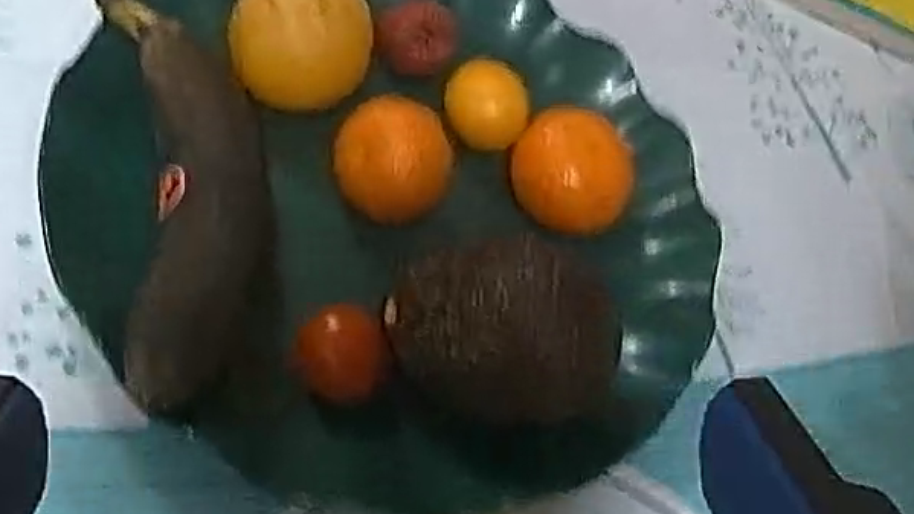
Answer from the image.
- Which would you need a bigger bag to carry, the small red tomato @ x=342, y=351 or the dark rough avocado?
- The dark rough avocado
- If a scanner read this picture from top to bottom, which of the dark rough avocado or the small dark red fruit @ x=418, y=34 would get scanned last?
- The dark rough avocado
- From the camera's view, which side of the blackened banana should you push, right or left, to slide it toward the dark rough avocado?
- Left
- Suppose the photo is turned upside down. Does the small red tomato @ x=342, y=351 end up nearer the bottom than the blackened banana?
- No
- If a plate must go to the right of both the blackened banana and the small red tomato @ x=342, y=351 in the image, which one must it go beside, the blackened banana or the small red tomato @ x=342, y=351?
- The small red tomato
- A tool is carried from the small red tomato @ x=342, y=351 straight over to the dark rough avocado. Does it head right or left in the picture?
- Right
